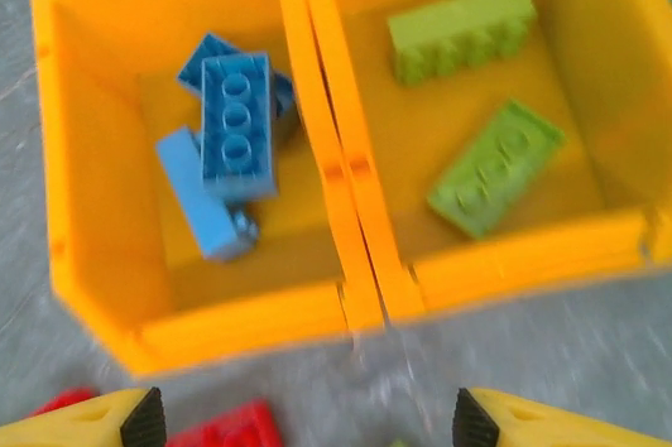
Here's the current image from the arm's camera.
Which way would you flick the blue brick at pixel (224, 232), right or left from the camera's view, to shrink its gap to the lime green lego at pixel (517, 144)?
right
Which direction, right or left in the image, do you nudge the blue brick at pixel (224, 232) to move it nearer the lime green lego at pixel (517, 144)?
right
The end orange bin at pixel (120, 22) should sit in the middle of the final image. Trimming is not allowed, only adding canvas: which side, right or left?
left
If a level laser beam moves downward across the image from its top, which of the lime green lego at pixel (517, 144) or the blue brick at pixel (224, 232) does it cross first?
the lime green lego
